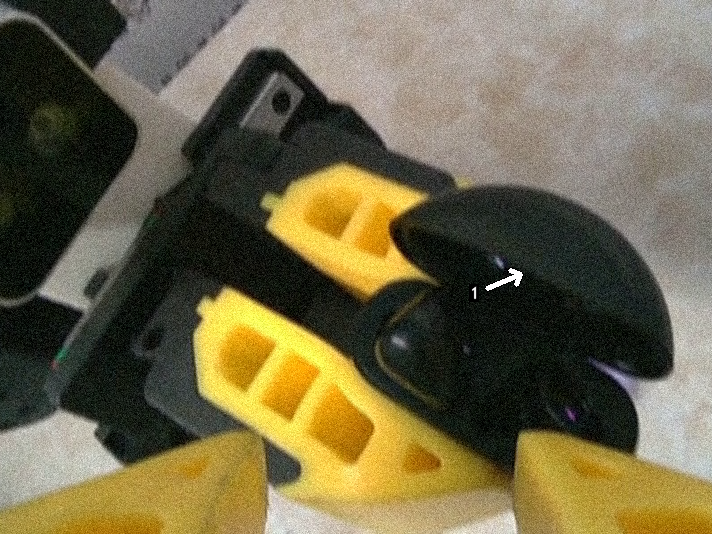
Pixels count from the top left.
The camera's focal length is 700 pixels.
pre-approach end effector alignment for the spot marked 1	right by 0.019 m and up by 0.020 m
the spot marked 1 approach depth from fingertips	0.017 m
